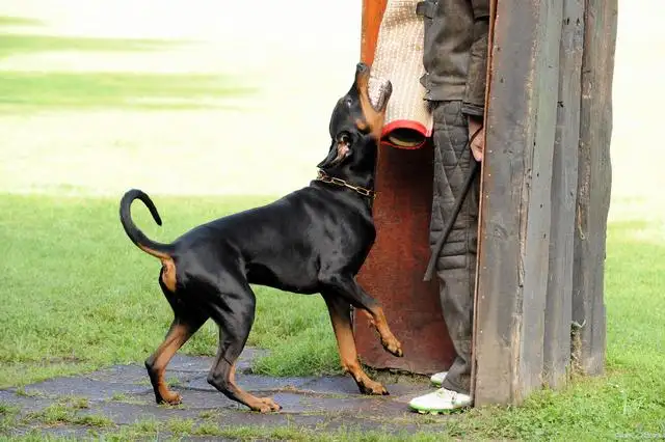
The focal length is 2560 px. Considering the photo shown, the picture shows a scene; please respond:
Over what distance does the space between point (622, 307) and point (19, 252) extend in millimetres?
5611

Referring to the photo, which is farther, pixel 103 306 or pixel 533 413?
pixel 103 306

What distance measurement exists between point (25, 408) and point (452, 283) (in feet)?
6.53

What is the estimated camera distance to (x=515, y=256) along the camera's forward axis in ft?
35.2

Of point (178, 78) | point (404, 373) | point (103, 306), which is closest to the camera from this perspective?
point (404, 373)

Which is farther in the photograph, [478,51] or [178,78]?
[178,78]

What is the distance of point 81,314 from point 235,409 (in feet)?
15.1

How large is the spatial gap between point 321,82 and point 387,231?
35285 millimetres

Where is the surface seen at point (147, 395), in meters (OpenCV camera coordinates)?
(-0.88, 0.83, 12.20)

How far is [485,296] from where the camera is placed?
35.7ft

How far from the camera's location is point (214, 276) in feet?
36.5

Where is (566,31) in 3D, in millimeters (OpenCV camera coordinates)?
(1026, -830, 11211)

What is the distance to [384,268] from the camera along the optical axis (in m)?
13.2

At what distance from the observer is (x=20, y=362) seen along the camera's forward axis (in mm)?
13805

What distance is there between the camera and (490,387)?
432 inches

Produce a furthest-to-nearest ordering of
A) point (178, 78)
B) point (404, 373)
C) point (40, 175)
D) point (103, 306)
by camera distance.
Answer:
point (178, 78)
point (40, 175)
point (103, 306)
point (404, 373)

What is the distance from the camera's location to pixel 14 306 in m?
16.4

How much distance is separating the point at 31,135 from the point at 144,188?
8.20m

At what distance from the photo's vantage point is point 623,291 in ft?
58.6

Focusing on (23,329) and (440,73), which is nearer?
(440,73)

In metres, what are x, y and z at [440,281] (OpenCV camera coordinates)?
(0.49, 0.28, 11.78)

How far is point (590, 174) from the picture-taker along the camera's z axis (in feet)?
39.4

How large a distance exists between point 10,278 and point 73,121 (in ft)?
68.9
